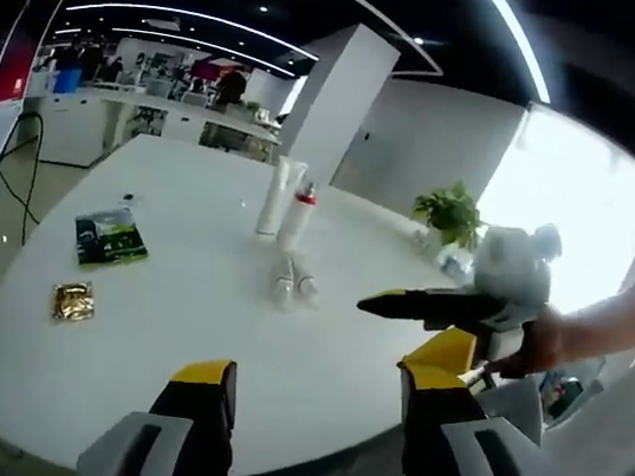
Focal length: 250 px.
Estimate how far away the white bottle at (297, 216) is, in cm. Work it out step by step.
Real span: about 14.8 cm
Edge pixels: (282, 249), (312, 184)
Span in the image = sqrt((312 - 282)^2 + (249 - 184)^2) = 72 px
Depth = focal length * real span / span in the image = 250 * 14.8 / 72 = 51.4 cm
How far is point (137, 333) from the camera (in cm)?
21.8
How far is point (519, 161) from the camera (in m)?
1.830
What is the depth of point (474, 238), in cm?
99.7
